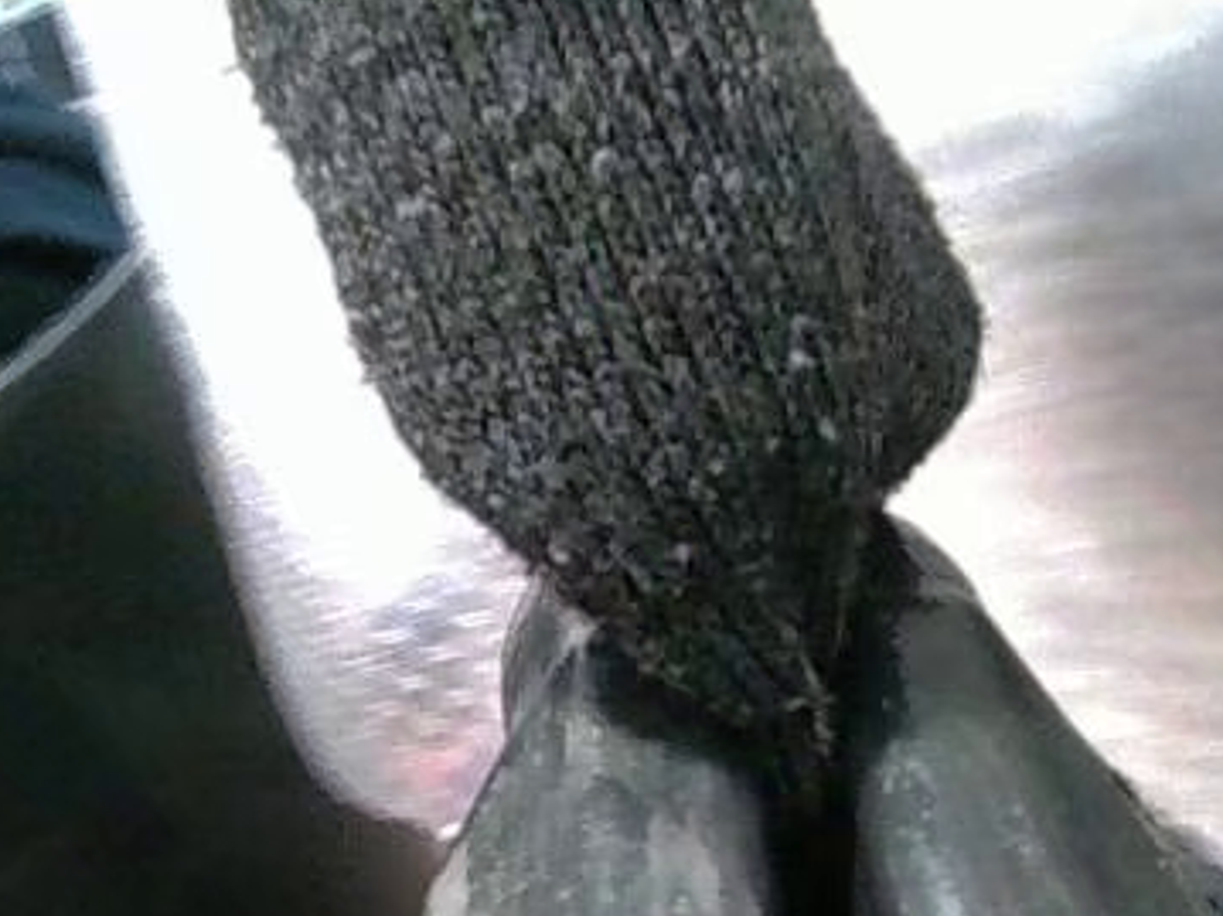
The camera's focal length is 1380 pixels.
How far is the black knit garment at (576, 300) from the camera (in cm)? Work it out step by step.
Physical span ~ 2.7 cm
Opposite edges: (385, 397), (887, 144)
Span in the image = sqrt((887 - 385)**2 + (397 - 144)**2) = 562 px
Distance = focal length * physical span / span in the image = 1380 * 2.7 / 562 = 6.6 cm
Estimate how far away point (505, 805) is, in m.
0.063
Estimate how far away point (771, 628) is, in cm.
6.4
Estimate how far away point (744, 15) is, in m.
0.062
